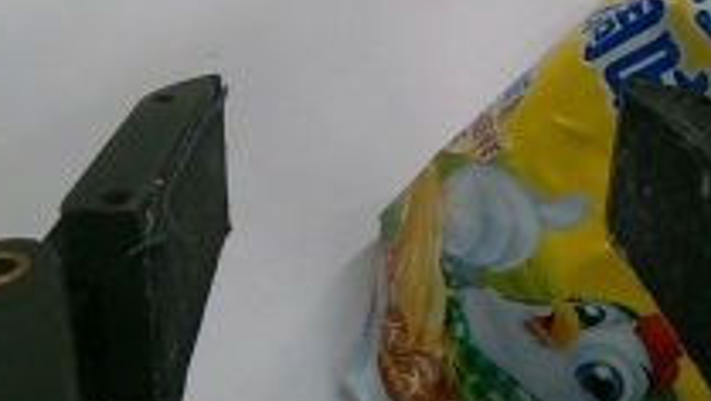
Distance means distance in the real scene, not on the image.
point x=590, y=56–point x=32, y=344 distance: 141 mm.
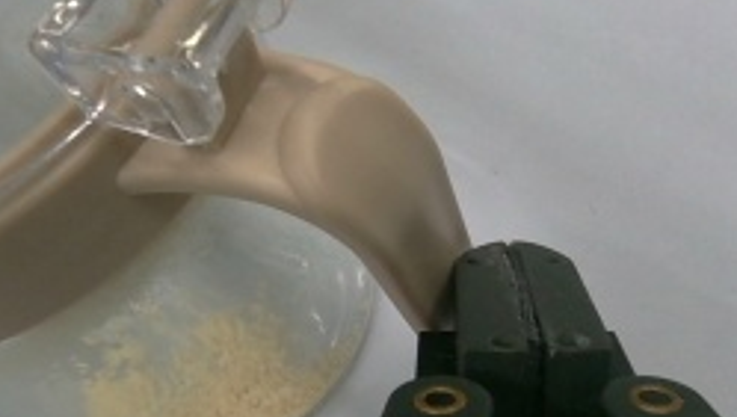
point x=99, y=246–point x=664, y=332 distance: 111 mm.
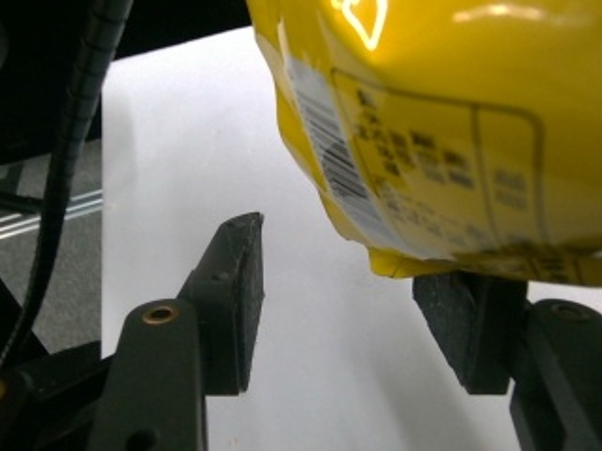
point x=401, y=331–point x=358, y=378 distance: 25 mm.
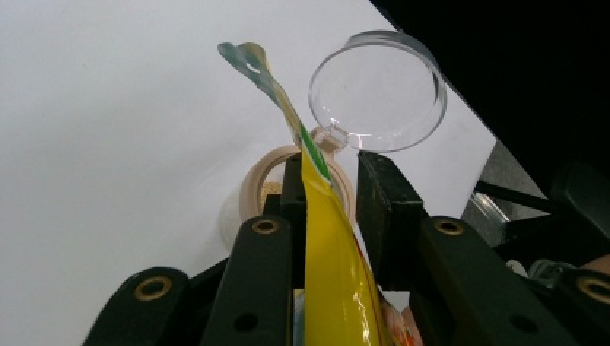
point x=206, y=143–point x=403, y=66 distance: 190 mm.
